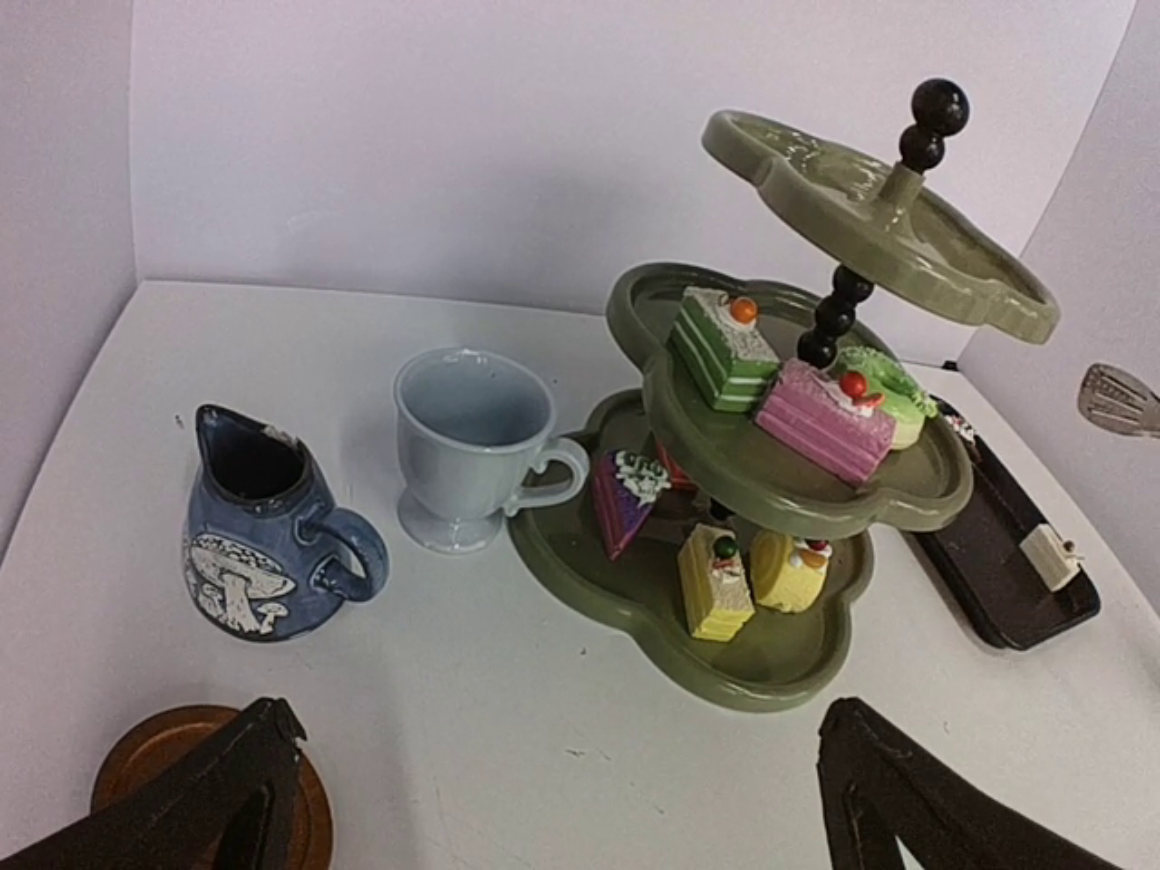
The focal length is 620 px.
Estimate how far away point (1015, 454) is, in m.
0.693
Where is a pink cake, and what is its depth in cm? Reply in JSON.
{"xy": [807, 412], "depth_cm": 28.5}
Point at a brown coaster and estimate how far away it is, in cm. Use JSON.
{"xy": [164, 738], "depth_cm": 21.1}
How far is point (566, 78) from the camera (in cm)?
47.9
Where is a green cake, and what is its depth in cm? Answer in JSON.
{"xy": [731, 361], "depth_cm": 28.4}
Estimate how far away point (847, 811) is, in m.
0.080
